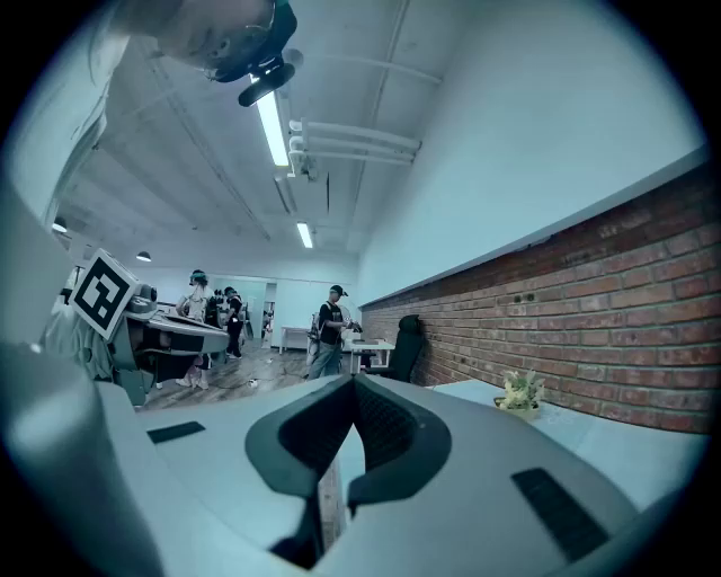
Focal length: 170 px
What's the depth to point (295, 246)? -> Roughly 481 cm.
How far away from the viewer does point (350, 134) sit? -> Roughly 140 cm.
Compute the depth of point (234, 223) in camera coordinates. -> Roughly 375 cm.
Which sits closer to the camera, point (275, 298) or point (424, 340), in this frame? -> Point (424, 340).
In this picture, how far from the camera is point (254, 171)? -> Roughly 220 cm.
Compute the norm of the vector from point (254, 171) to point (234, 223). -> Roughly 220 cm.
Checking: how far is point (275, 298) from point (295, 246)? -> Roughly 164 cm.
